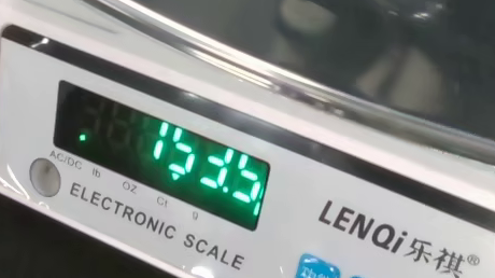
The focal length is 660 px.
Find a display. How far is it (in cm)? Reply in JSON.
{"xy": [209, 175], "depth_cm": 20.7}
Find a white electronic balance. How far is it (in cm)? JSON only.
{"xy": [305, 110], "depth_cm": 18.8}
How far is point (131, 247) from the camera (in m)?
0.23
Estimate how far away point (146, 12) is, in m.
0.19
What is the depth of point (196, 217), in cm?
21.3
